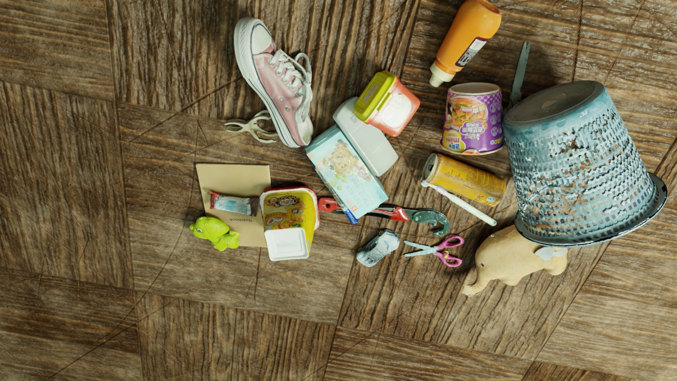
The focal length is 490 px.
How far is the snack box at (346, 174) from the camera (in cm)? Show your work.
Edges: (319, 135), (371, 211)
Real span across the view ≈ 17.2 cm
Span in pixels = √((371 − 319)² + (211 − 135)²) = 92 px
Depth = focal length × real span / span in pixels = 490 × 17.2 / 92 = 91.6 cm
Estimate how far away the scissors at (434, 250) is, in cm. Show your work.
Edges: (403, 241), (464, 241)
Real span across the view ≈ 12.7 cm
Span in pixels = 464 − 403 = 61 px
Depth = focal length × real span / span in pixels = 490 × 12.7 / 61 = 102.0 cm
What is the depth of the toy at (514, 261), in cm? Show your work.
Edges: (462, 287), (567, 261)
Real span across the view ≈ 22.0 cm
Span in pixels = √((567 − 462)² + (287 − 261)²) = 108 px
Depth = focal length × real span / span in pixels = 490 × 22.0 / 108 = 99.8 cm
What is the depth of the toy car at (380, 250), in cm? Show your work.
Edges: (361, 263), (396, 233)
Real span across the view ≈ 9.7 cm
Span in pixels = √((396 − 361)² + (263 − 233)²) = 46 px
Depth = focal length × real span / span in pixels = 490 × 9.7 / 46 = 103.3 cm
